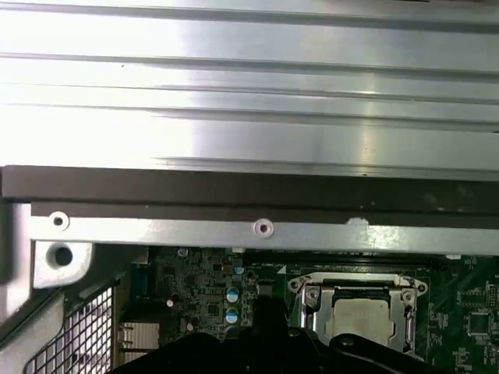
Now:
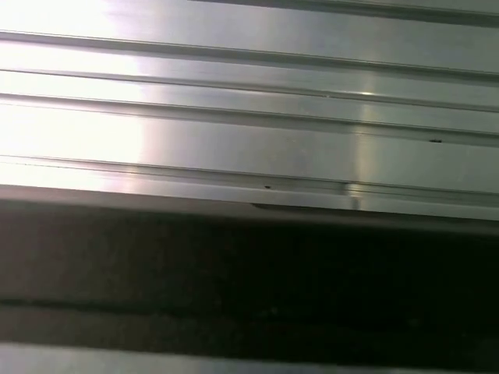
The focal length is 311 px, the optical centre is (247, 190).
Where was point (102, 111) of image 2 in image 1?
[233, 119]
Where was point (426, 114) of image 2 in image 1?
[494, 111]
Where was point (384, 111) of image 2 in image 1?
[460, 110]
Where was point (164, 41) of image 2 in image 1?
[284, 60]
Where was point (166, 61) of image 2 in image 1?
[286, 76]
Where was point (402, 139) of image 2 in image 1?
[472, 132]
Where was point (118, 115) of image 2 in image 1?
[246, 121]
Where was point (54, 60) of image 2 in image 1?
[195, 78]
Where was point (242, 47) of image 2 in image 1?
[347, 62]
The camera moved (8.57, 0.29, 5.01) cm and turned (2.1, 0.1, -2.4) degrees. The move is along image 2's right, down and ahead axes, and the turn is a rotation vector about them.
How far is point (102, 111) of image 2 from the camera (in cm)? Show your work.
Same point in image 1: (233, 119)
Lens distortion: small
Without the rotation = (233, 119) rotated by (-2.1, -0.1, 2.4) degrees = (235, 130)
Shift in x = 235 − 102 = 133 px
Pixels from centre = 235 − 247 = -12 px
Depth = (focal length × move right − pixels from centre × move ahead) / shift = (311 × 8.57 − (-12) × 5.01) / 133 = (2665.27 − (-60.12)) / 133 = 2725.39 / 133 = 20.5 cm
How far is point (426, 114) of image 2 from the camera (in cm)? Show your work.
Same point in image 1: (494, 111)
Lens distortion: small
Without the rotation = (494, 111) rotated by (-2.1, -0.1, 2.4) degrees = (494, 133)
Shift in x = 494 − 426 = 68 px
Pixels from centre = 494 − 247 = 247 px
Depth = (focal length × move right − pixels from centre × move ahead) / shift = (311 × 8.57 − 247 × 5.01) / 68 = (2665.27 − 1237.47) / 68 = 1427.8 / 68 = 21.0 cm
